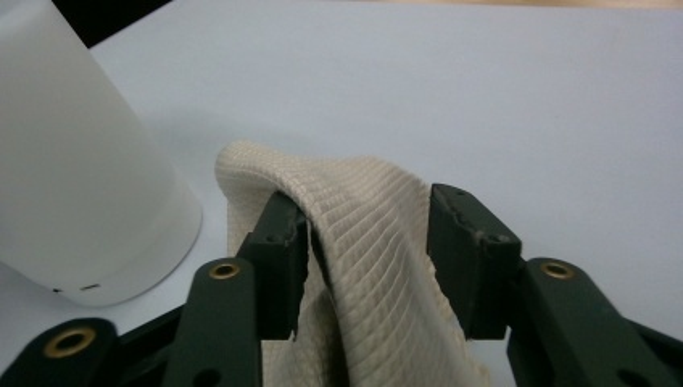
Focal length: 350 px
**Question:** Does the camera see point (406, 108) at a greater distance than point (616, 213)? Answer yes or no.
**Answer:** Yes.

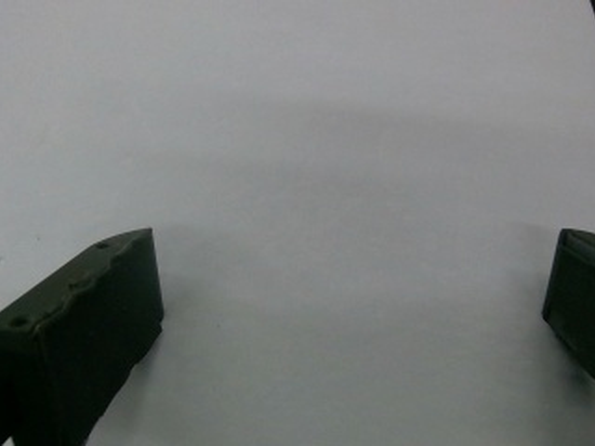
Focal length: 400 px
**Question:** Does the camera see point (331, 335) at a greater distance than point (164, 155)? Answer yes or no.
**Answer:** No.

